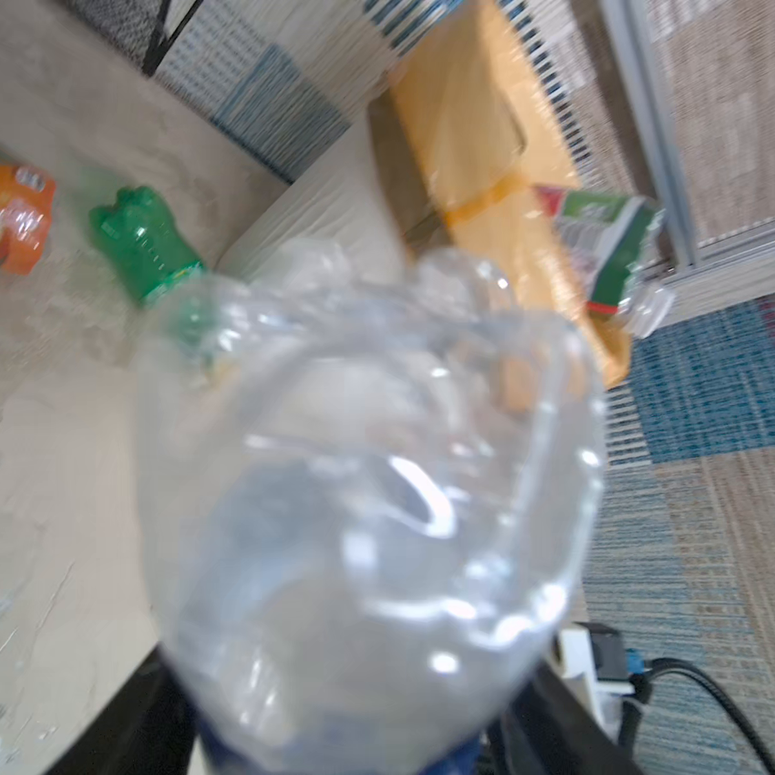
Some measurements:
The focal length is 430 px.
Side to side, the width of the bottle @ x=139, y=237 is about 2.3 in.
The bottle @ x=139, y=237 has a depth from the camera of 13.2 in.
